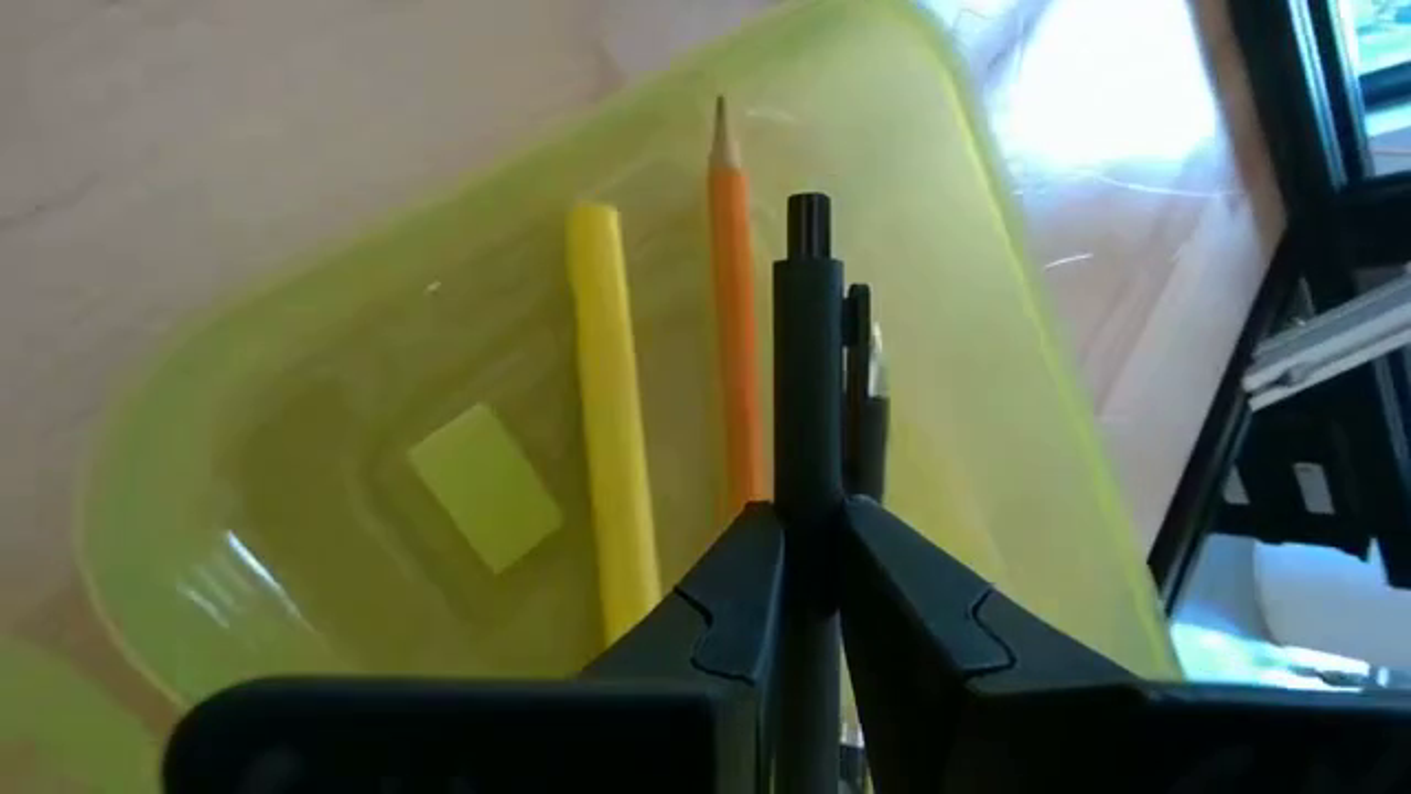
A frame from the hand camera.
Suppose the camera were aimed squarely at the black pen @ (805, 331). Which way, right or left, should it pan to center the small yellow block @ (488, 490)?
left
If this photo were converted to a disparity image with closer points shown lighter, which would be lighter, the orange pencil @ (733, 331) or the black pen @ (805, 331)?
the black pen
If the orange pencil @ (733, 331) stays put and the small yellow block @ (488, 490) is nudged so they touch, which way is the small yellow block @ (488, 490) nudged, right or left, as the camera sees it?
right
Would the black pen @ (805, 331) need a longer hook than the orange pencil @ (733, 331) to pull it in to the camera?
no
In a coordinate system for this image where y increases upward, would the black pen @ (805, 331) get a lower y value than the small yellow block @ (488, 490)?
no
